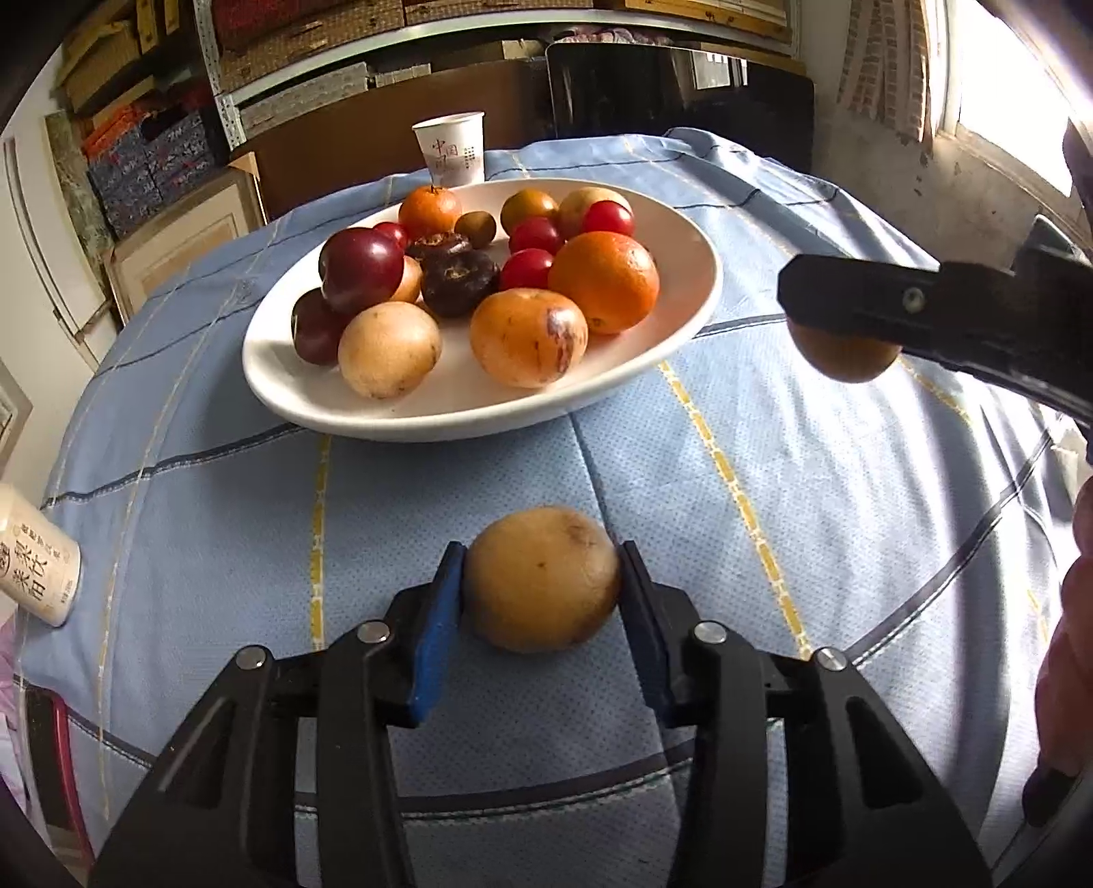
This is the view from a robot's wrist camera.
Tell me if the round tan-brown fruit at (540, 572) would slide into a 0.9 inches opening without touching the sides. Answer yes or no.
No.
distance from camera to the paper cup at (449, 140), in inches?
12
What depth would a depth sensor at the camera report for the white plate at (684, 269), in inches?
8
